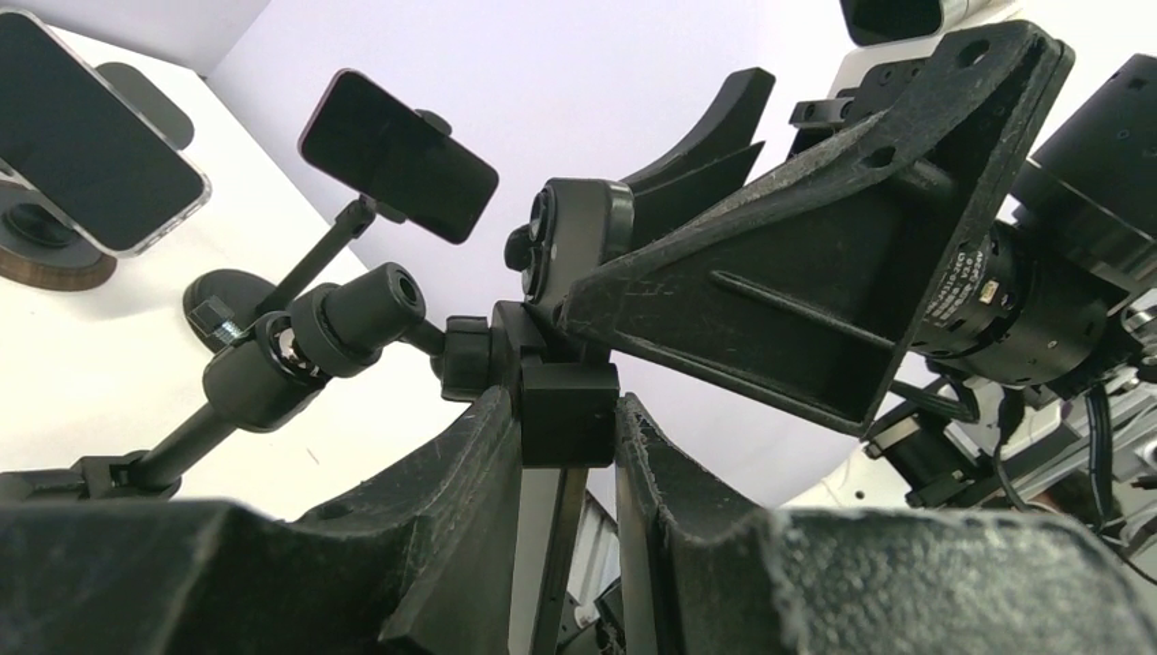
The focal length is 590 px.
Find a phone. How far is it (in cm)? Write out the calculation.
Pixel: (118, 184)
Edge pixels: (30, 186), (116, 92)
Size in the image = sqrt((116 - 30)**2 + (186 - 92)**2) = 127 px
Physical size ~ 7.4 cm
Distance = focal length * physical size / size in the image = 590 * 7.4 / 127 = 34.4 cm
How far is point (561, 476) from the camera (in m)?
0.148
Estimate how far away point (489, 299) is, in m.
0.780
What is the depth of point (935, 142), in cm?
13.3
